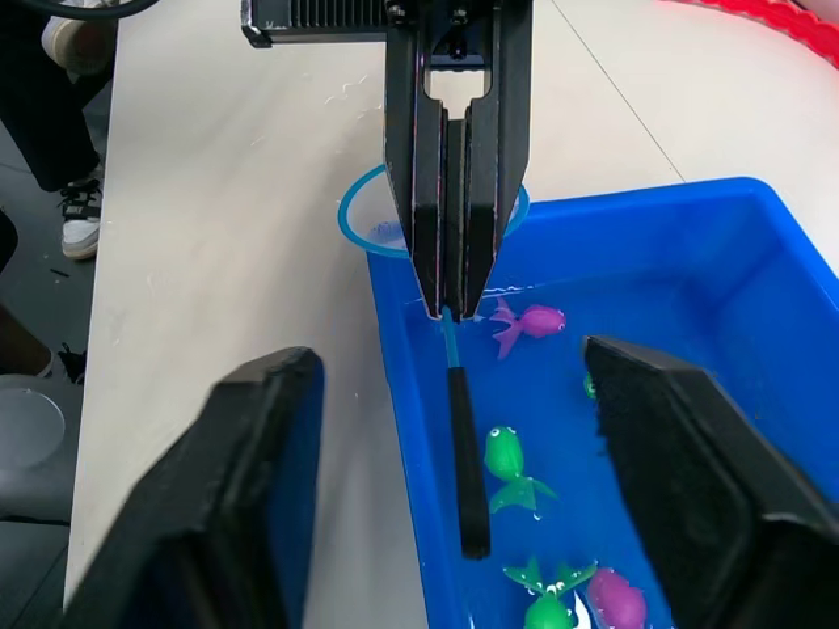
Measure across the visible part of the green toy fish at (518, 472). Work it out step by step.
Physical size ≈ 3.2 cm
Opposite edges: (514, 431), (523, 506)
Size in the image = √((523 - 514)² + (506 - 431)²) = 76 px
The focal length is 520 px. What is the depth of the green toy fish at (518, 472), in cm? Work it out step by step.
Depth = focal length × physical size / size in the image = 520 × 3.2 / 76 = 21.9 cm
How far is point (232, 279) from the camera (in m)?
0.300
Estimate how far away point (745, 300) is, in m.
0.256
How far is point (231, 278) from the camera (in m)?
0.300
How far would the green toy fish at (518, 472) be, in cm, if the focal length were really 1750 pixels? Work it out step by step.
Depth = focal length × physical size / size in the image = 1750 × 3.2 / 76 = 73.7 cm
